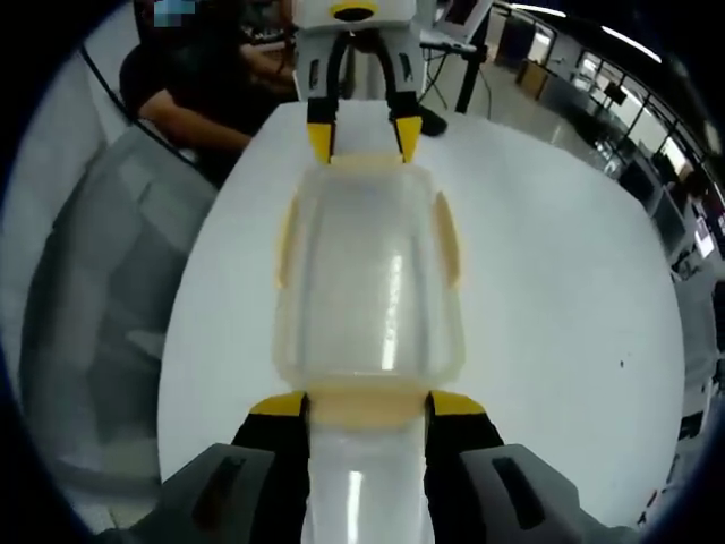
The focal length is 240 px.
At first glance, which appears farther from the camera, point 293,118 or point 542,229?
point 293,118

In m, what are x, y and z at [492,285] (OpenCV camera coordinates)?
(0.129, 0.006, 0.221)

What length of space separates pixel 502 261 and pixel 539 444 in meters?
0.207

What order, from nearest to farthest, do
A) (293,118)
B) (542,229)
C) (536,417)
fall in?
(536,417)
(542,229)
(293,118)

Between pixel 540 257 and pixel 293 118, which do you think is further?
pixel 293 118

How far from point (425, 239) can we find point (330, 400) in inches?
4.78

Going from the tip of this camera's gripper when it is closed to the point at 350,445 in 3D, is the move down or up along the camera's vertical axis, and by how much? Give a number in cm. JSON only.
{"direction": "down", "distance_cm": 7.9}

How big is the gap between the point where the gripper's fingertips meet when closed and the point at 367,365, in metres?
0.039

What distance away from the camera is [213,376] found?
175 millimetres

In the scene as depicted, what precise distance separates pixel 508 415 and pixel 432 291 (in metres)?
0.147

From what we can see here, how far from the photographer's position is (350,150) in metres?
0.303

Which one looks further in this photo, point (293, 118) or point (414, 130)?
point (293, 118)

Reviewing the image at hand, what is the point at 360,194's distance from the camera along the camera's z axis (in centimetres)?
17.7

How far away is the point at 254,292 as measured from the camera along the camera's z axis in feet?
0.693

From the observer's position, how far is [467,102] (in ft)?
1.721

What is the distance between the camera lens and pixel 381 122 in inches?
13.42

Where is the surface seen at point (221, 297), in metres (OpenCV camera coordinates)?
(-0.144, 0.019, 0.208)

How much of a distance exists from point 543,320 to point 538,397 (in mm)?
83

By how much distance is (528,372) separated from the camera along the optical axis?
0.182 m

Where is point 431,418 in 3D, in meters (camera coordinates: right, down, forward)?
(0.027, 0.059, 0.085)

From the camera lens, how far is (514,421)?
16.3 cm

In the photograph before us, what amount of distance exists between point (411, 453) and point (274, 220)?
266mm

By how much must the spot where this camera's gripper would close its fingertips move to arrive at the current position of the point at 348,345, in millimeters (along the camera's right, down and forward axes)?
(-24, -6, 46)

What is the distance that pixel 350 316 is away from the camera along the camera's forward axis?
143 millimetres

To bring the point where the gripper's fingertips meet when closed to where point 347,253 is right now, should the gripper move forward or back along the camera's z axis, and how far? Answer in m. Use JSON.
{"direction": "forward", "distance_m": 0.029}

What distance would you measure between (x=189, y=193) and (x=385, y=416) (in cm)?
33.0

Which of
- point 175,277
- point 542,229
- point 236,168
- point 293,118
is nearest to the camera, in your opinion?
point 175,277
